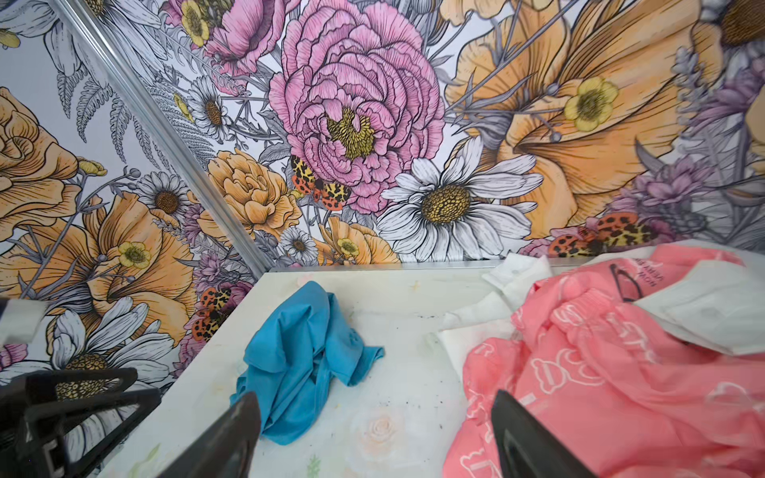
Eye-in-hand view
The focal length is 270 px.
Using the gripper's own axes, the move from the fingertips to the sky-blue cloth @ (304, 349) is 117 mm to the left, 256 mm down and 279 mm forward.
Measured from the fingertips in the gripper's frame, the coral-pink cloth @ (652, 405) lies 220 mm to the right, 107 mm down and 74 mm forward.
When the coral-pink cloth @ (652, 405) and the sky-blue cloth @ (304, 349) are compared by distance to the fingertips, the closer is the coral-pink cloth.
